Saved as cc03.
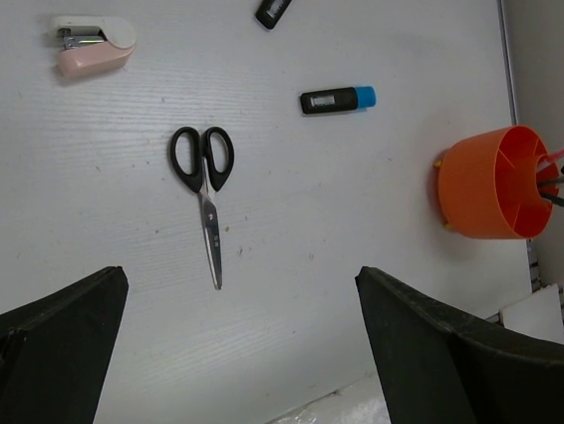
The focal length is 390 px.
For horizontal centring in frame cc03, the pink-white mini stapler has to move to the right.
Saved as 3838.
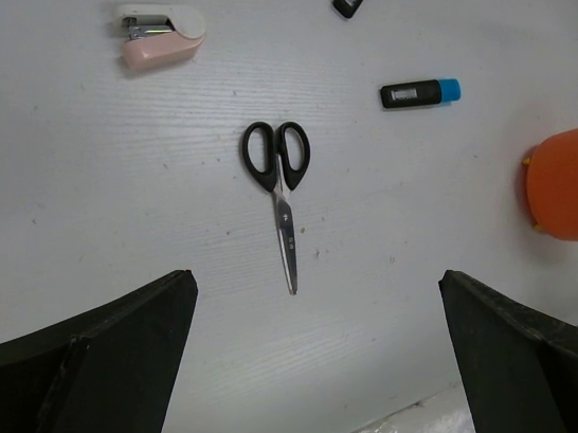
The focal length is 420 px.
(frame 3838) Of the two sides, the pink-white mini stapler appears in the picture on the left.
